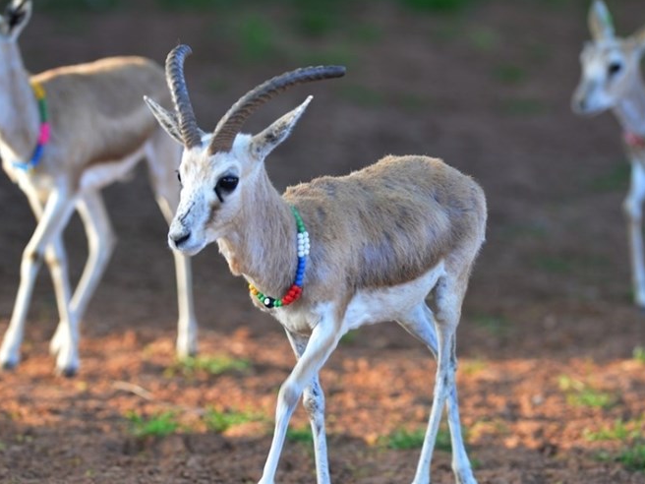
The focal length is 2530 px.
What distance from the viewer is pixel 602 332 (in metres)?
20.5

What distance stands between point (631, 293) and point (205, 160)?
13.4 meters

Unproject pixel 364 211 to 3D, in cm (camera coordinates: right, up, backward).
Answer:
(19, 14, -1141)

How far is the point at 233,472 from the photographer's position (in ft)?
44.0

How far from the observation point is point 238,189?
10.4m

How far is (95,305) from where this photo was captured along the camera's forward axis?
2086cm

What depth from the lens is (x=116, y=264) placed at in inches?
908

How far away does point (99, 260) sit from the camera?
1952 centimetres

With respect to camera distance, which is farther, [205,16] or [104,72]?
[205,16]

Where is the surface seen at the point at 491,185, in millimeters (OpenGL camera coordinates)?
(1883, 631, -28231)

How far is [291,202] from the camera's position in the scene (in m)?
11.3

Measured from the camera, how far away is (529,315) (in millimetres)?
21365

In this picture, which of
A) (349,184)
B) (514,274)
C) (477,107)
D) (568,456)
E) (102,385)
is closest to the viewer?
(349,184)

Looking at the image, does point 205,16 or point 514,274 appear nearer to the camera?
point 514,274

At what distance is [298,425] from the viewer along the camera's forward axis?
15.3 metres

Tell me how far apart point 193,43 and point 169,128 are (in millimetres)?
22364

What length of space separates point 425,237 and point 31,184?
21.9 ft

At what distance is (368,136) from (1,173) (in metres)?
5.51

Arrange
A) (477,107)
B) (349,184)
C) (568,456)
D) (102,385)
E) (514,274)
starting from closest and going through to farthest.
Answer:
(349,184), (568,456), (102,385), (514,274), (477,107)

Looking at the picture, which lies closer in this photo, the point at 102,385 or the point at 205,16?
the point at 102,385

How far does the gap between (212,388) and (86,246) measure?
6.90 m

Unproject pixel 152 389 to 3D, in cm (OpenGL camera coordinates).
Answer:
(-112, -97, -1669)

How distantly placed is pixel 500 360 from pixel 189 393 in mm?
3036
